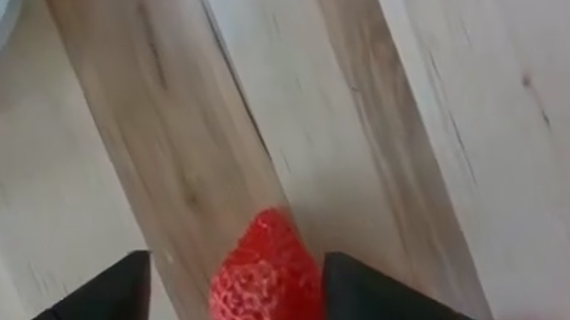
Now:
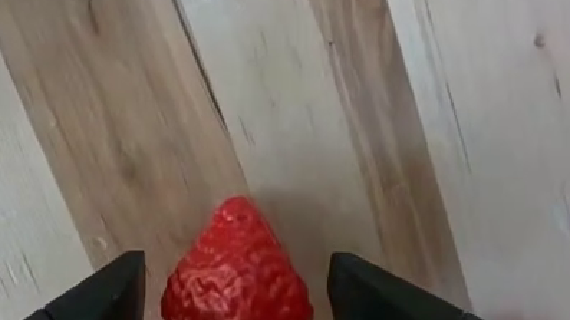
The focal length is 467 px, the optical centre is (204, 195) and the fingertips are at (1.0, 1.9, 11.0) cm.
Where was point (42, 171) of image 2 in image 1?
[120, 201]
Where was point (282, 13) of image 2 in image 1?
[313, 67]
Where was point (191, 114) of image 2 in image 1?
[241, 148]
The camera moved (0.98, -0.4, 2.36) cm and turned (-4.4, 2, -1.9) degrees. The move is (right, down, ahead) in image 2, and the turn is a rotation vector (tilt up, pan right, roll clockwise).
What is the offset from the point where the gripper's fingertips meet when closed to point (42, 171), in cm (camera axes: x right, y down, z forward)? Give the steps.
In image 1: (120, 201)
Lens distortion: small
Without the rotation = (120, 201) rotated by (4.4, -2, 1.9) degrees = (103, 162)
Disparity in x = 103 - 42 = 61 px
Pixels from centre = 103 - 204 = -101 px
Depth = (focal length * move right - pixels from centre * move ahead) / disparity = (467 * 0.98 - (-101) * 2.36) / 61 = (457.66 - (-238.36)) / 61 = 696.02 / 61 = 11.4 cm
Right of the camera = (x - centre x) * depth / focal length = (42 - 204) * 11.4 / 467 = -4.0 cm
Down from the camera = (y - centre y) * depth / focal length = (171 - 195) * 11.4 / 467 = -0.6 cm
From the fingertips = (right, down, depth) - fingertips = (-4.0, -0.6, 11.4) - (1.0, 1.9, 11.0) = (-5.0, -2.5, 0.4) cm
If I closed now, would that point be between the fingertips? no
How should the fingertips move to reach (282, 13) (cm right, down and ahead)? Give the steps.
In image 1: (313, 67)
Lens distortion: small
Without the rotation = (313, 67) rotated by (4.4, -2, 1.9) degrees = (303, 32)
Disparity in x = 303 - 282 = 21 px
Pixels from centre = 303 - 204 = 99 px
Depth = (focal length * move right - pixels from centre * move ahead) / disparity = (467 * 0.98 - 99 * 2.36) / 21 = (457.66 - 233.64) / 21 = 224.02 / 21 = 10.7 cm
Right of the camera = (x - centre x) * depth / focal length = (282 - 204) * 10.7 / 467 = 1.8 cm
Down from the camera = (y - centre y) * depth / focal length = (13 - 195) * 10.7 / 467 = -4.2 cm
From the fingertips = (right, down, depth) - fingertips = (1.8, -4.2, 10.7) - (1.0, 1.9, 11.0) = (0.8, -6.1, -0.3) cm
If I closed now, would that point be between the fingertips? no
